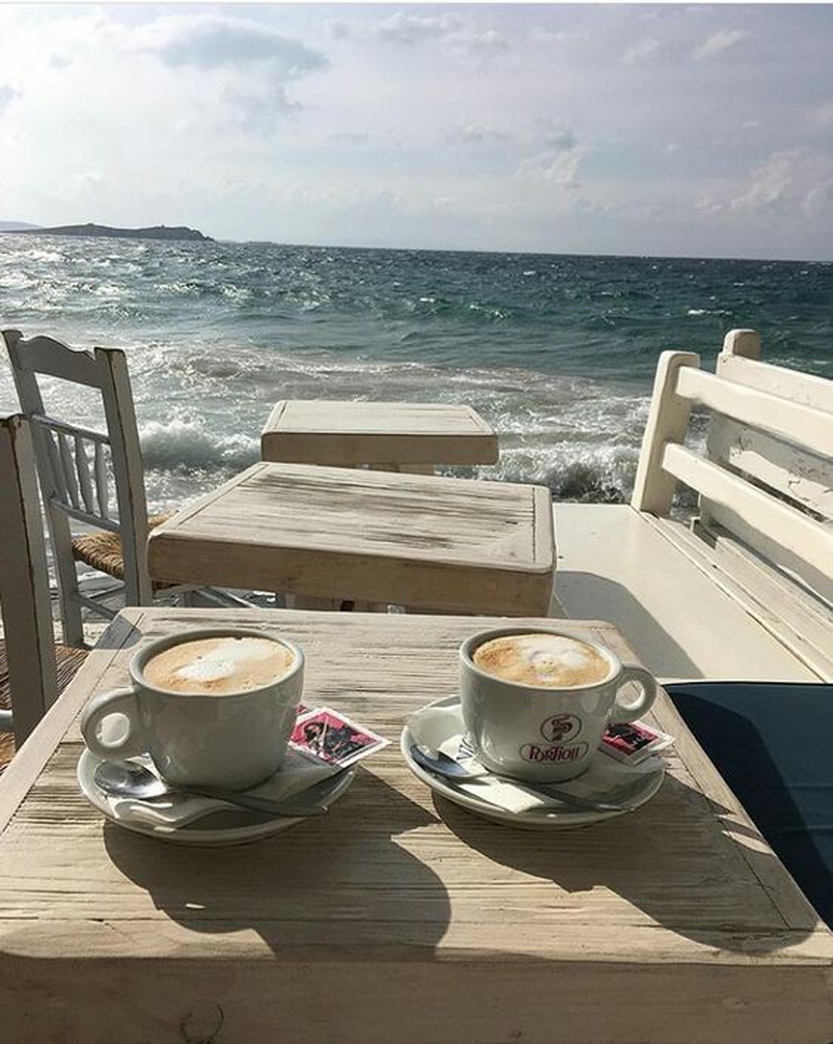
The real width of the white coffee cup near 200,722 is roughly 9.0 cm.
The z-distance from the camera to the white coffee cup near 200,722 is 86.2 cm.
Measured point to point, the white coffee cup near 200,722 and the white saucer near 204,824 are 6.1 cm apart.
